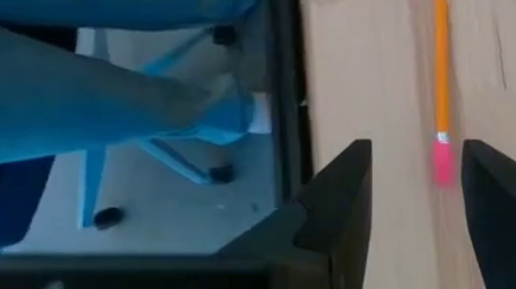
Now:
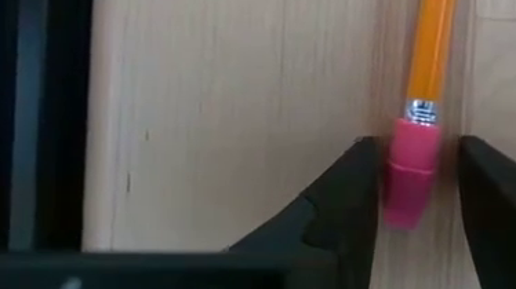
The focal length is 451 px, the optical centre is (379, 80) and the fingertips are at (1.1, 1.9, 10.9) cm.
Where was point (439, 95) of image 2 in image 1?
[449, 128]
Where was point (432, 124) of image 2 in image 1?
[448, 141]
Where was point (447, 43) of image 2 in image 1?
[449, 104]
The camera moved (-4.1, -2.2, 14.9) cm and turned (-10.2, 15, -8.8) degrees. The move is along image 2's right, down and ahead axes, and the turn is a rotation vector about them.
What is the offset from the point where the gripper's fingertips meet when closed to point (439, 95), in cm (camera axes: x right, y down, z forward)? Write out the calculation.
Same point in image 1: (449, 128)
Lens distortion: small
With the camera's turn undone = (449, 128) rotated by (10.2, -15, 8.8) degrees = (328, 48)
Disparity in x = 328 − 439 = -111 px
Pixels from centre = 328 − 379 = -51 px
Depth = (focal length × move right − pixels from centre × move ahead) ÷ disparity = (451 × (-4.1) − (-51) × 14.9) ÷ (-111) = (-1849.1 − (-759.9)) ÷ (-111) = -1089.2 ÷ (-111) = 9.8 cm
Right of the camera = (x − centre x) × depth ÷ focal length = (439 − 379) × 9.8 ÷ 451 = 1.3 cm
Down from the camera = (y − centre y) × depth ÷ focal length = (95 − 80) × 9.8 ÷ 451 = 0.3 cm
From the fingertips = (right, down, depth) − fingertips = (1.3, 0.3, 9.8) − (1.1, 1.9, 10.9) = (0.2, -1.6, -1.1) cm
Would the fingertips close on that exact spot? no
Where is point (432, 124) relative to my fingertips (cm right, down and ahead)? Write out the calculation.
Same point in image 1: (448, 141)
Lens distortion: small
With the camera's turn undone = (448, 141) rotated by (10.2, -15, 8.8) degrees = (325, 61)
Disparity in x = 325 − 432 = -107 px
Pixels from centre = 325 − 379 = -54 px
Depth = (focal length × move right − pixels from centre × move ahead) ÷ disparity = (451 × (-4.1) − (-54) × 14.9) ÷ (-107) = (-1849.1 − (-804.6)) ÷ (-107) = -1044.5 ÷ (-107) = 9.8 cm
Right of the camera = (x − centre x) × depth ÷ focal length = (432 − 379) × 9.8 ÷ 451 = 1.2 cm
Down from the camera = (y − centre y) × depth ÷ focal length = (124 − 80) × 9.8 ÷ 451 = 1.0 cm
From the fingertips = (right, down, depth) − fingertips = (1.2, 1.0, 9.8) − (1.1, 1.9, 10.9) = (0.1, -0.9, -1.1) cm
Would the fingertips close on that exact spot? maybe
